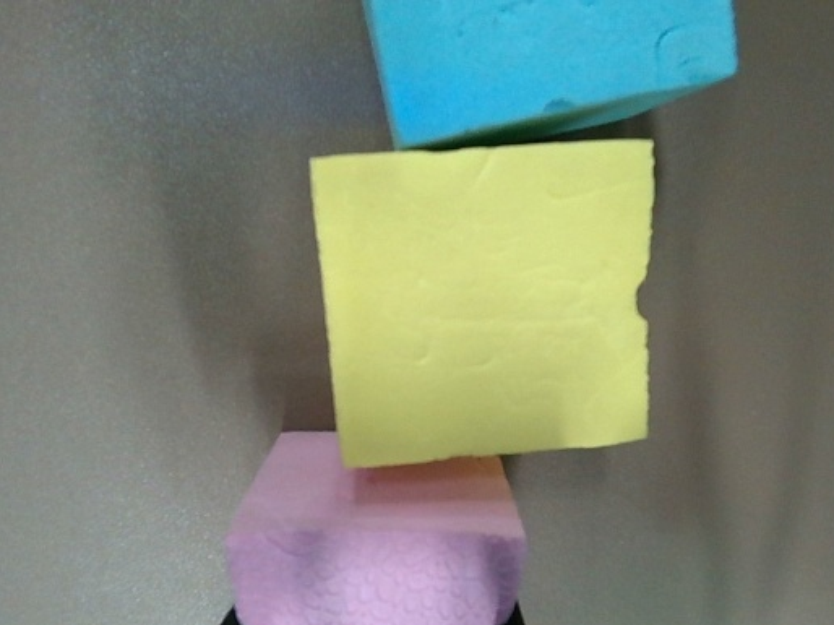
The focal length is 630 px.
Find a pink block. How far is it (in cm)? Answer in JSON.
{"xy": [375, 577], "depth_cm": 12.5}
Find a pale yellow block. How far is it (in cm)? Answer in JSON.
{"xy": [484, 268], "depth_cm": 11.7}
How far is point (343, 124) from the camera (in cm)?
16.1
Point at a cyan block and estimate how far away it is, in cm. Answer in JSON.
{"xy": [472, 72], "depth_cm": 10.8}
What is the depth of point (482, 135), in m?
0.116
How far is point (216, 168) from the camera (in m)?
0.160
